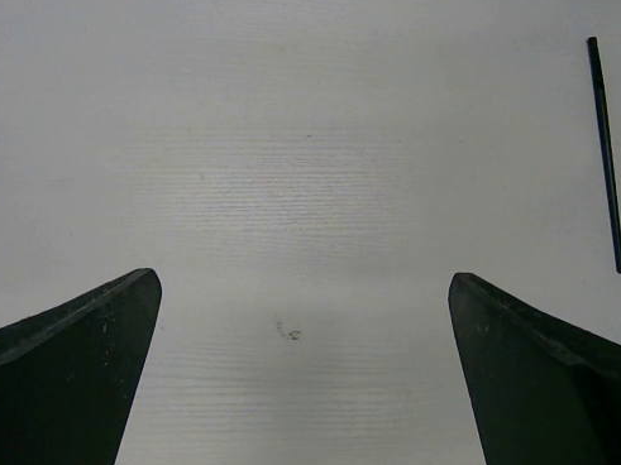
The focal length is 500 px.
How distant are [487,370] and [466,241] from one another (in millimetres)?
216

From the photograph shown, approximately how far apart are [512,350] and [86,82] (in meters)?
0.32

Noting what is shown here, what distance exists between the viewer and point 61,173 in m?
0.32

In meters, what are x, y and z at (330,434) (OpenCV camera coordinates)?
(0.013, 0.128, 0.315)

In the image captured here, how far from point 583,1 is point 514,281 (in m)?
0.20

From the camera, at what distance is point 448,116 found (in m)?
0.33

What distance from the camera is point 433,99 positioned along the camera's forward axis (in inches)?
12.92

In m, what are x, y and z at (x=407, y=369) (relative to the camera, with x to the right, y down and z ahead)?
(0.063, 0.088, 0.318)

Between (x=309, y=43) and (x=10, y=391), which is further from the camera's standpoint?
(x=309, y=43)

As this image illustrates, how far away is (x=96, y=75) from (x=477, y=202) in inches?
10.47

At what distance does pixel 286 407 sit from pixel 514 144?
0.23 m

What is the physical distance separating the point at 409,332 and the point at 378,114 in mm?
145

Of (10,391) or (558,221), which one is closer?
(10,391)

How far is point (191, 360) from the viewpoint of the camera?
316mm

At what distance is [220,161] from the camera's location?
0.32 metres

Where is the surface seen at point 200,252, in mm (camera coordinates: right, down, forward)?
(-71, 13, 320)

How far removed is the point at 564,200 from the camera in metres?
0.33

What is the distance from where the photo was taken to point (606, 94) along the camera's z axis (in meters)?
0.33

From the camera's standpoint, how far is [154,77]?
32.7cm

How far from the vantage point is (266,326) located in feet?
1.04
